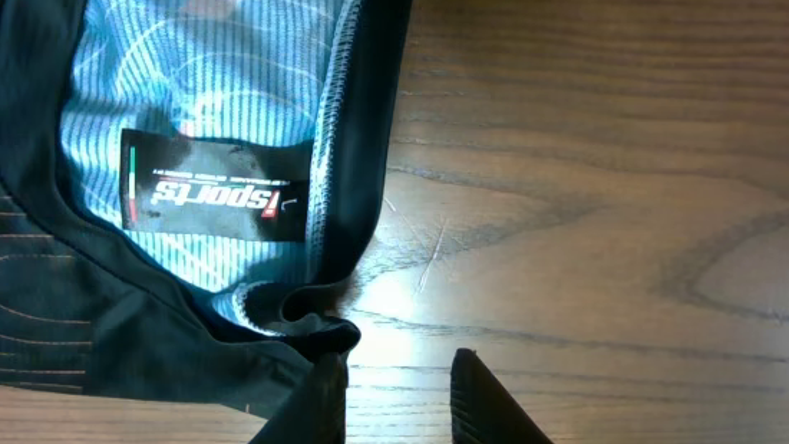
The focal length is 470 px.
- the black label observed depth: 13.8 centimetres.
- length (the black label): 5.5 centimetres.
